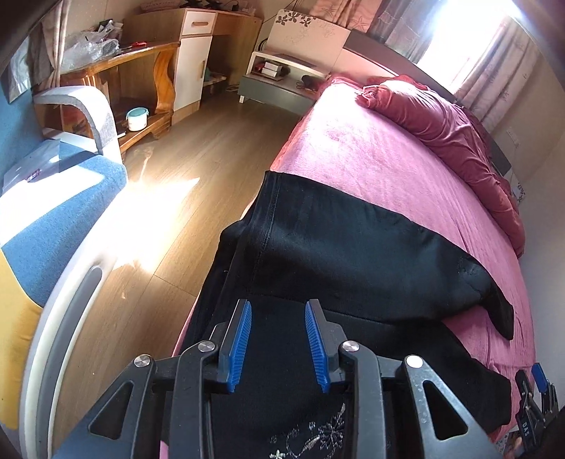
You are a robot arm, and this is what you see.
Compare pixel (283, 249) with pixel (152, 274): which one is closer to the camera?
pixel (283, 249)

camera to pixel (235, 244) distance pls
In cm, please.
22.1

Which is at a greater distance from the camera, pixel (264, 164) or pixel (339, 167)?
pixel (264, 164)

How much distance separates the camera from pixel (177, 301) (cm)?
60.2

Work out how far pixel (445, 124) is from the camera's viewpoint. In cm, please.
68.6

